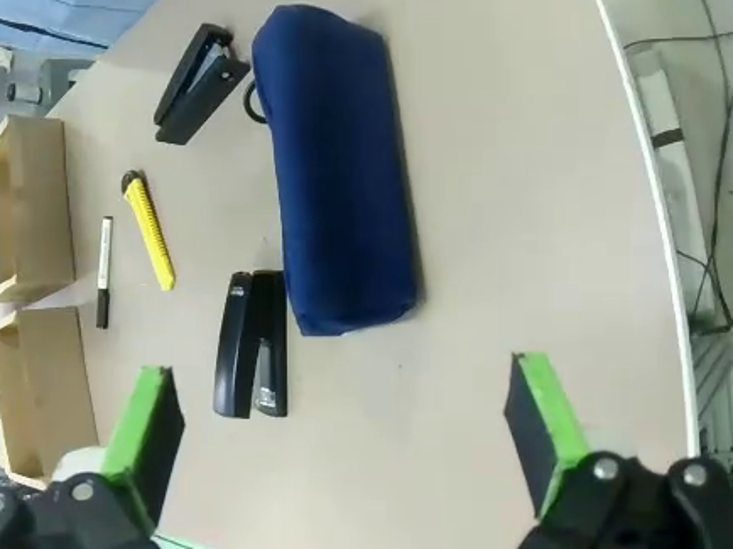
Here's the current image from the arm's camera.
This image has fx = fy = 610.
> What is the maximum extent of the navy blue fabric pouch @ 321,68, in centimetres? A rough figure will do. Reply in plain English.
The actual length of the navy blue fabric pouch @ 321,68 is close to 20 cm.
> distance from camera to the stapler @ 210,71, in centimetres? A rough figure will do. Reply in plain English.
From where the picture was taken, the stapler @ 210,71 is about 52 cm away.
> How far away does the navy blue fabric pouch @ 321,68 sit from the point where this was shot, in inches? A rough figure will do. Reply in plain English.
The estimated depth of the navy blue fabric pouch @ 321,68 from the camera is 14 in.
